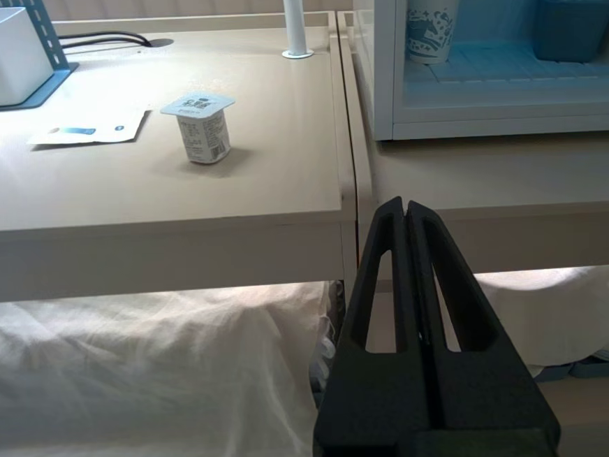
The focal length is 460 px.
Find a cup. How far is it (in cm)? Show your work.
Position in the image: (201, 125)
Opposite edges: (189, 93), (226, 155)
Apparent span = √((226 - 189)² + (155 - 93)²) = 72 px
Real span ≈ 7.8 cm
Distance = focal length × real span / apparent span = 460 × 7.8 / 72 = 49.8 cm
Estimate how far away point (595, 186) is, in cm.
48.7
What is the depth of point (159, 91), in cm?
70.1
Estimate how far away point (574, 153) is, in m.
0.54
